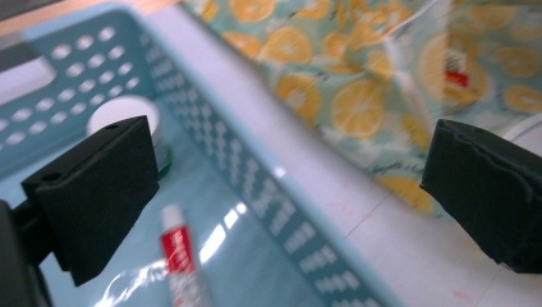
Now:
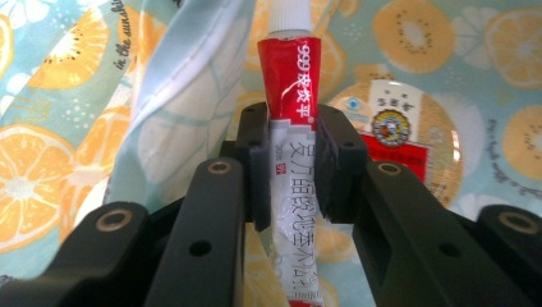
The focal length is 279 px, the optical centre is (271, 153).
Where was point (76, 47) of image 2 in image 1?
[316, 7]
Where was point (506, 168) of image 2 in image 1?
[508, 105]
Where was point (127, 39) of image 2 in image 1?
[335, 10]
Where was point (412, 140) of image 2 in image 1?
[461, 71]
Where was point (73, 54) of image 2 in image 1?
[315, 9]
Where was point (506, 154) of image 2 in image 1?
[507, 100]
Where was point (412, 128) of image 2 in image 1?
[461, 67]
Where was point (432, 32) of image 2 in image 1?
[467, 46]
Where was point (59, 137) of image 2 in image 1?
[305, 36]
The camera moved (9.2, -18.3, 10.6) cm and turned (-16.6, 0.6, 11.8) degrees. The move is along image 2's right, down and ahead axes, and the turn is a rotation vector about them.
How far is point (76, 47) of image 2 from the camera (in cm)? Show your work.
Same point in image 1: (316, 7)
Lens distortion: small
Corrected for the turn = (316, 7) rotated by (16.6, -0.6, -11.8) degrees = (276, -126)
Disparity in x = 276 - 76 = 200 px
Pixels from centre = 276 - 271 = 5 px
Depth = (focal length × move right - pixels from centre × move ahead) / disparity = (279 × 9.2 - 5 × 10.6) / 200 = (2566.8 - 53) / 200 = 2513.8 / 200 = 12.6 cm
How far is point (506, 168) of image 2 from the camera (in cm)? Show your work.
Same point in image 1: (508, 105)
Lens distortion: small
Corrected for the turn = (508, 105) rotated by (16.6, -0.6, -11.8) degrees = (508, -40)
Disparity in y = -40 - 168 = -208 px
Pixels from centre = -40 - 153 = -193 px
Depth = (focal length × move down - pixels from centre × move ahead) / disparity = (279 × (-18.3) - (-193) × 10.6) / (-208) = (-5105.7 - (-2045.8)) / (-208) = -3059.9 / (-208) = 14.7 cm
